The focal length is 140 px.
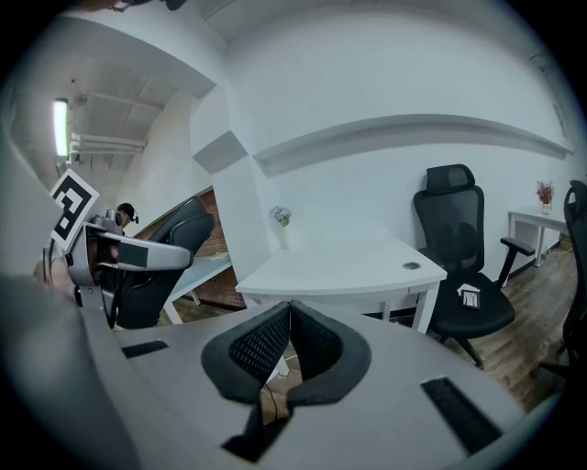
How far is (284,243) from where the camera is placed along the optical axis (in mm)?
1010

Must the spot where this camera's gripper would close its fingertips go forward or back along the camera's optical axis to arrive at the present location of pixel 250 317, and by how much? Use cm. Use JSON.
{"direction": "back", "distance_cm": 2.6}

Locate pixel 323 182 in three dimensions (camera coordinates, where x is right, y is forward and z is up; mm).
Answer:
(209, 921, 348)

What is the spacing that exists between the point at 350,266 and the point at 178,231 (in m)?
0.583

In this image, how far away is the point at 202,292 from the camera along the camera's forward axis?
5.577ft

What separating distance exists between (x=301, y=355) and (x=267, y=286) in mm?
471

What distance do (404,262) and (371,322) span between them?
56.5 centimetres

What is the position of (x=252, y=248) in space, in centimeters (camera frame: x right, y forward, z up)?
(-29.5, 98.2, -11.7)

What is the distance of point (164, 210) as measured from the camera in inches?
55.96

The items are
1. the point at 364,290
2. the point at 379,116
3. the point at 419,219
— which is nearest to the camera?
the point at 364,290

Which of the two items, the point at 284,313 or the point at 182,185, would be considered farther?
the point at 182,185

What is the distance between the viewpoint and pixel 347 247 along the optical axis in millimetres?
803

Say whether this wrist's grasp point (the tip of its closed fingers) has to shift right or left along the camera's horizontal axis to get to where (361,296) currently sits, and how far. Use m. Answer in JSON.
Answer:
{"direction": "right", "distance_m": 0.233}

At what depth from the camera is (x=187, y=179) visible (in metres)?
1.175

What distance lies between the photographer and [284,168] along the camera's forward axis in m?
0.986

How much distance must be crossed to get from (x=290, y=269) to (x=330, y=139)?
886 mm

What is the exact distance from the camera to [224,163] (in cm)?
91.3

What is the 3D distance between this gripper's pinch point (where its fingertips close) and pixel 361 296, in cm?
41.0

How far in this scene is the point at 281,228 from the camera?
988 millimetres

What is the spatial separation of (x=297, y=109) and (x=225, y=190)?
0.761 m

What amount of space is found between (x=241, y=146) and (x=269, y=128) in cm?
21.8

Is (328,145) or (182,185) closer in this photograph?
(328,145)

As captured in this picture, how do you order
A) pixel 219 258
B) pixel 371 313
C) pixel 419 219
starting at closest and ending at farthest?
1. pixel 419 219
2. pixel 371 313
3. pixel 219 258

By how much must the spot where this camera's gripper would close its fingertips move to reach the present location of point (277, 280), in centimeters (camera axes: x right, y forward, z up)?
(-6.0, 46.5, -15.3)

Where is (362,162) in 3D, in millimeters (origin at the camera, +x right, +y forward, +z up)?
(463, 812, 462)

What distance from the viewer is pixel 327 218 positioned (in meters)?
0.959

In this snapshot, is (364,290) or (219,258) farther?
(219,258)
